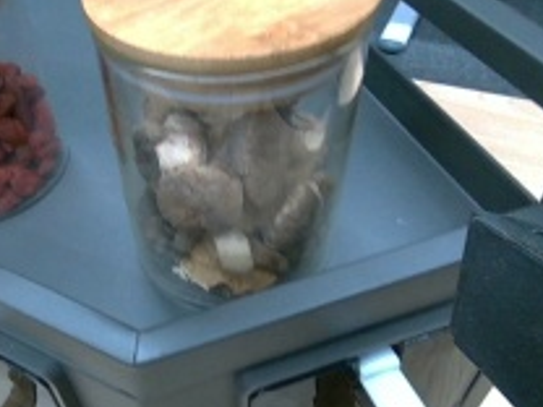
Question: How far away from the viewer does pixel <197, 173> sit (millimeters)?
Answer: 129

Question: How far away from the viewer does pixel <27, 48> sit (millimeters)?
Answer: 173

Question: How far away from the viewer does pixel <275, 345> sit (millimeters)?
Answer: 154

